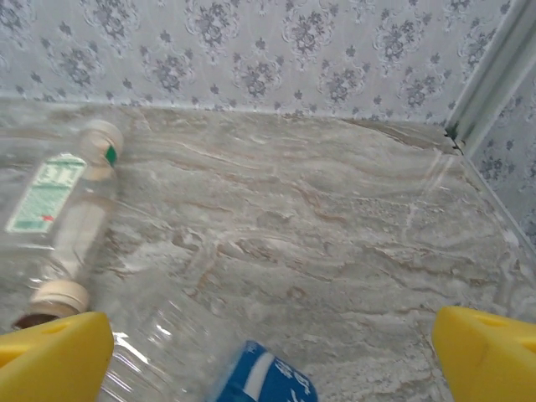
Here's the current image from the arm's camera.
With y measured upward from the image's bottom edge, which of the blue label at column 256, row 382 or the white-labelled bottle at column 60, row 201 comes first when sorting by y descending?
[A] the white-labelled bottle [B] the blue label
[A]
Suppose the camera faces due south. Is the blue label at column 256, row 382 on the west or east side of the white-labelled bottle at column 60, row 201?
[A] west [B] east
[A]
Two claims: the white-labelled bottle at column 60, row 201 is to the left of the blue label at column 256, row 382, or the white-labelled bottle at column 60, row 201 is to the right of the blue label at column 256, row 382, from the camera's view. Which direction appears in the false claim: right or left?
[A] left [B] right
[B]
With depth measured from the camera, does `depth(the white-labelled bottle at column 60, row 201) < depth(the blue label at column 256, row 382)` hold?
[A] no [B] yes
[A]
